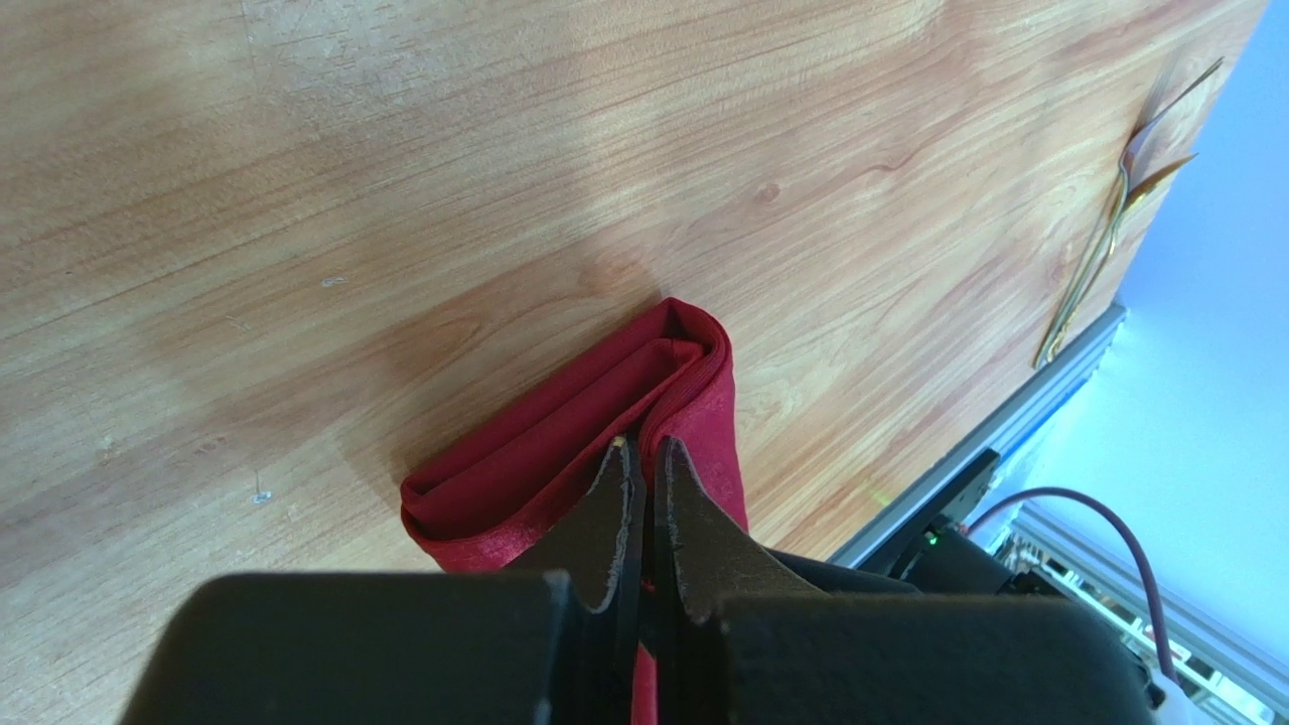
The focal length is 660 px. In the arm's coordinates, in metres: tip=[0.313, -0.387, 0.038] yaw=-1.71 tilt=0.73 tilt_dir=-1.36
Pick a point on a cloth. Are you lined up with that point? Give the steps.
Cloth: at (647, 386)
Spot straight below the gripper: (606, 414)
Offset right in the image ≈ 0.013 m
Offset up in the image ≈ 0.003 m
Image right, in the arm's axes = (cos(yaw), sin(yaw)) = (cos(-1.71), sin(-1.71)) = (-0.139, -0.990)
Image up, in the arm's axes = (-sin(yaw), cos(yaw)) = (0.990, -0.139)
Move = offset right · image right + offset up · image up = 0.013 · (-0.139, -0.990) + 0.003 · (0.990, -0.139) = (0.001, -0.013) m
New position = tip + move = (0.313, -0.387) + (0.001, -0.013) = (0.314, -0.400) m
Distance to move = √(0.001² + (-0.013)²) = 0.013 m
Lined up (within 0.02 m)? 0.013 < 0.02, so yes
